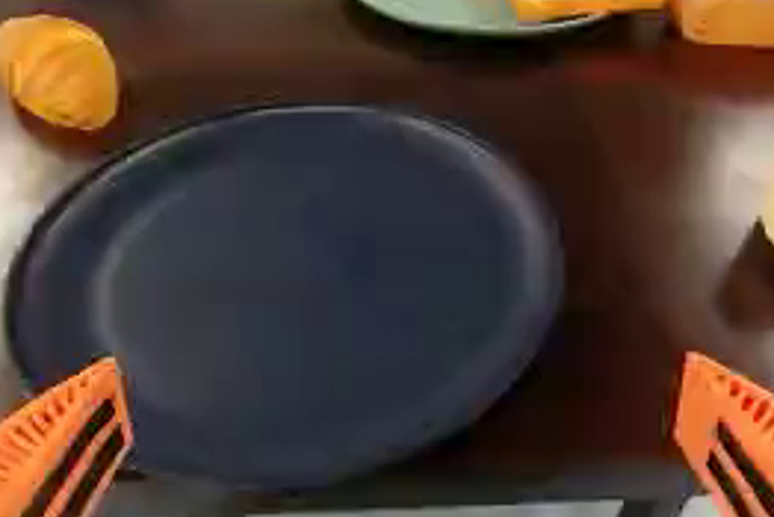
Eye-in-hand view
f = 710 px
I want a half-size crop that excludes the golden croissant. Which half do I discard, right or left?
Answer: left
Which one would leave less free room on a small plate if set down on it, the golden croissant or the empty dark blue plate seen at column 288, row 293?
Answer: the empty dark blue plate
